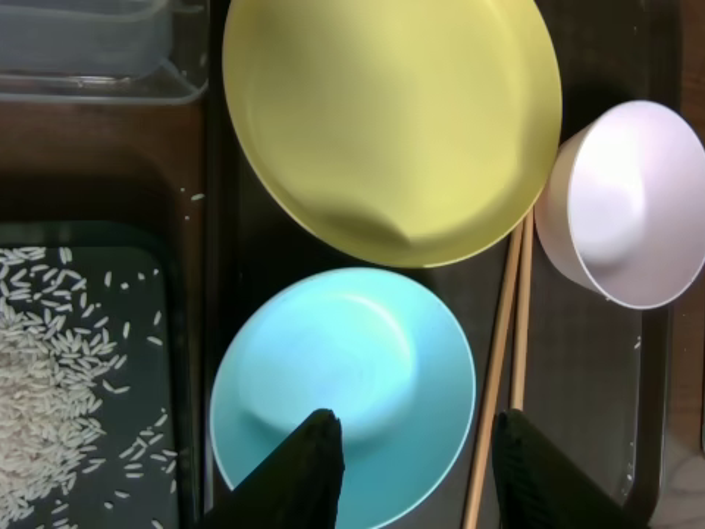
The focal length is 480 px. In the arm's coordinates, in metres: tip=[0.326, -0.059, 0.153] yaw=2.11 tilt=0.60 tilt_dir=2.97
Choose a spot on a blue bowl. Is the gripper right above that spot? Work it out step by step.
Blue bowl: pixel (348, 347)
Going straight down, the gripper lands at: (283, 329)
Offset right in the picture ≈ 0.033 m
Offset up in the picture ≈ -0.011 m
Picture right, in the arm's axes = (cos(yaw), sin(yaw)) = (cos(2.11), sin(2.11)) = (-0.513, 0.858)
Picture up, in the arm's axes = (-sin(yaw), cos(yaw)) = (-0.858, -0.513)
Move = offset right × picture right + offset up × picture up = 0.033 × (-0.513, 0.858) + (-0.011) × (-0.858, -0.513) = (-0.007, 0.034) m
Target = tip + move = (0.326, -0.059) + (-0.007, 0.034) = (0.319, -0.025) m
Length of the move = √((-0.007)² + 0.034²) = 0.035 m
Lined up (within 0.02 m)? 0.035 ≥ 0.02, so no
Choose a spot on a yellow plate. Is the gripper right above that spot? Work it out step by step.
Yellow plate: pixel (395, 93)
Going straight down, the gripper lands at: (283, 329)
Offset right in the picture ≈ 0.059 m
Offset up in the picture ≈ 0.126 m
Picture right, in the arm's axes = (cos(yaw), sin(yaw)) = (cos(2.11), sin(2.11)) = (-0.513, 0.858)
Picture up, in the arm's axes = (-sin(yaw), cos(yaw)) = (-0.858, -0.513)
Move = offset right × picture right + offset up × picture up = 0.059 × (-0.513, 0.858) + 0.126 × (-0.858, -0.513) = (-0.138, -0.014) m
Target = tip + move = (0.326, -0.059) + (-0.138, -0.014) = (0.188, -0.073) m
Length of the move = √((-0.138)² + (-0.014)²) = 0.139 m
Lined up (within 0.02 m)? 0.139 ≥ 0.02, so no
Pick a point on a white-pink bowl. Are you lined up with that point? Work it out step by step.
White-pink bowl: pixel (626, 204)
Going straight down, the gripper lands at: (283, 329)
Offset right in the picture ≈ 0.225 m
Offset up in the picture ≈ 0.074 m
Picture right, in the arm's axes = (cos(yaw), sin(yaw)) = (cos(2.11), sin(2.11)) = (-0.513, 0.858)
Picture up, in the arm's axes = (-sin(yaw), cos(yaw)) = (-0.858, -0.513)
Move = offset right × picture right + offset up × picture up = 0.225 × (-0.513, 0.858) + 0.074 × (-0.858, -0.513) = (-0.179, 0.155) m
Target = tip + move = (0.326, -0.059) + (-0.179, 0.155) = (0.147, 0.096) m
Length of the move = √((-0.179)² + 0.155²) = 0.237 m
Lined up (within 0.02 m)? 0.237 ≥ 0.02, so no
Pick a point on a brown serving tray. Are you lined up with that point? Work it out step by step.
Brown serving tray: pixel (597, 379)
Going straight down, the gripper lands at: (283, 329)
Offset right in the picture ≈ 0.210 m
Offset up in the picture ≈ -0.046 m
Picture right, in the arm's axes = (cos(yaw), sin(yaw)) = (cos(2.11), sin(2.11)) = (-0.513, 0.858)
Picture up, in the arm's axes = (-sin(yaw), cos(yaw)) = (-0.858, -0.513)
Move = offset right × picture right + offset up × picture up = 0.210 × (-0.513, 0.858) + (-0.046) × (-0.858, -0.513) = (-0.068, 0.204) m
Target = tip + move = (0.326, -0.059) + (-0.068, 0.204) = (0.258, 0.145) m
Length of the move = √((-0.068)² + 0.204²) = 0.215 m
Lined up (within 0.02 m)? 0.215 ≥ 0.02, so no
